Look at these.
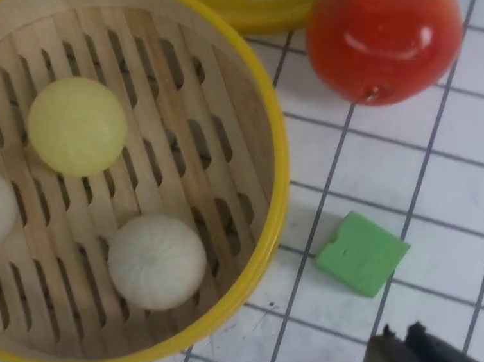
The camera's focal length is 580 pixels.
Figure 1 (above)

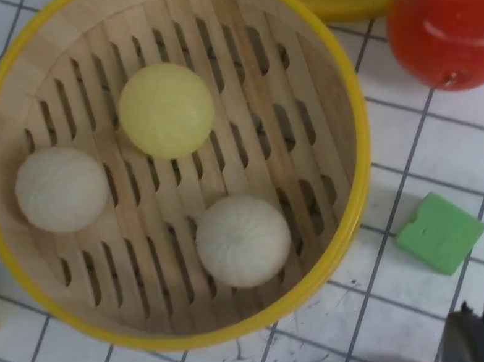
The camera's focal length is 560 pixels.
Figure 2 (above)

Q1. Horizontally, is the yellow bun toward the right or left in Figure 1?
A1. left

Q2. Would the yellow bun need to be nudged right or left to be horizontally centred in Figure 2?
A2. right

